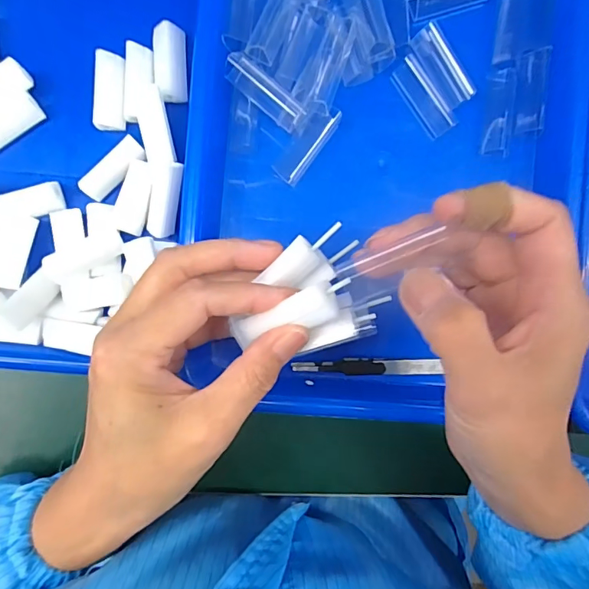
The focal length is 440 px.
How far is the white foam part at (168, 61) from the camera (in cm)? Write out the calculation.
Endpoints: (168, 20), (171, 103)
Actual size ≈ 5.2 cm
Apparent size = sqrt((171 - 168)^2 + (103 - 20)^2) = 83 px
Depth = focal length * actual size / apparent size = 440 * 5.2 / 83 = 27.6 cm
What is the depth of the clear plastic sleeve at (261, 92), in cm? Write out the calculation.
Endpoints: (227, 60), (299, 123)
Actual size ≈ 6.1 cm
Apparent size = sqrt((299 - 227)^2 + (123 - 60)^2) = 96 px
Depth = focal length * actual size / apparent size = 440 * 6.1 / 96 = 28.0 cm
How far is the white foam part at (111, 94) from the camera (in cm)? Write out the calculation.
Endpoints: (109, 51), (108, 131)
Actual size ≈ 5.0 cm
Apparent size = sqrt((109 - 108)^2 + (131 - 51)^2) = 80 px
Depth = focal length * actual size / apparent size = 440 * 5.0 / 80 = 27.5 cm
